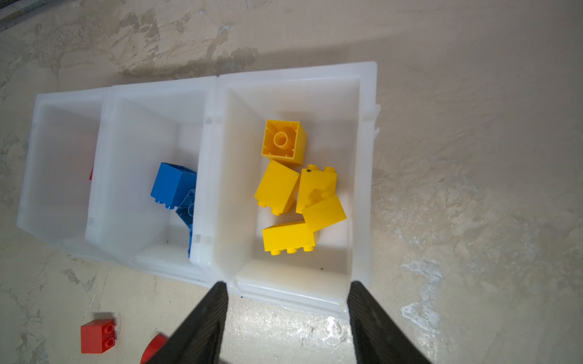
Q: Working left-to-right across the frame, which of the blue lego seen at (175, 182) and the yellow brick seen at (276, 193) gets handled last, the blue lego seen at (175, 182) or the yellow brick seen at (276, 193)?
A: the yellow brick
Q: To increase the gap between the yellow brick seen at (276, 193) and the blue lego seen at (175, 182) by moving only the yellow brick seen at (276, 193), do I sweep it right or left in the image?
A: right
